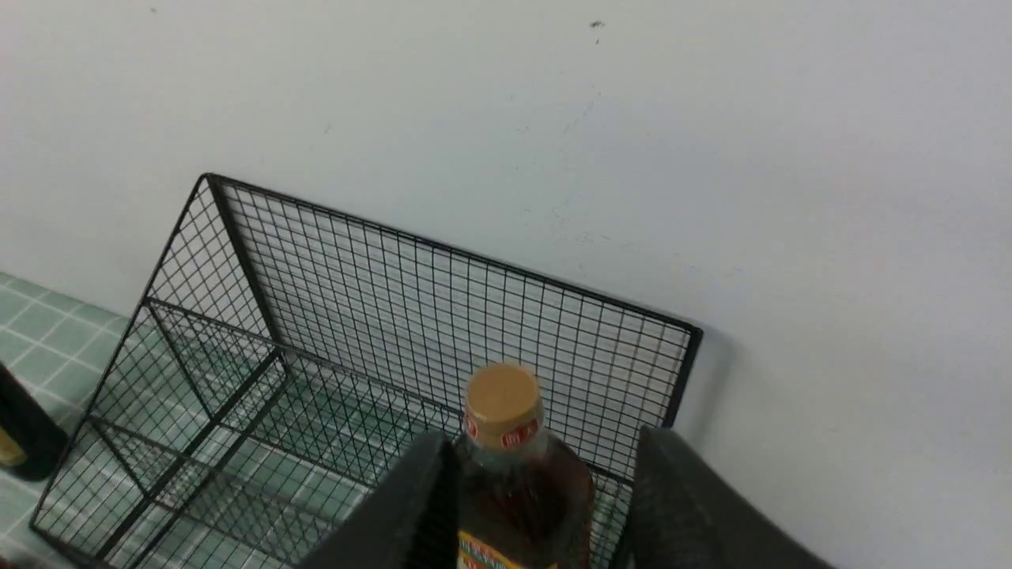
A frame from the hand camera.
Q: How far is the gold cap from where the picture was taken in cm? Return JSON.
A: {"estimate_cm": 29.5}
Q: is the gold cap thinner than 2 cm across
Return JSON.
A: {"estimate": false}
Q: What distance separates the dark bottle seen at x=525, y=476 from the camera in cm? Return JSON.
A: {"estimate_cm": 32.3}
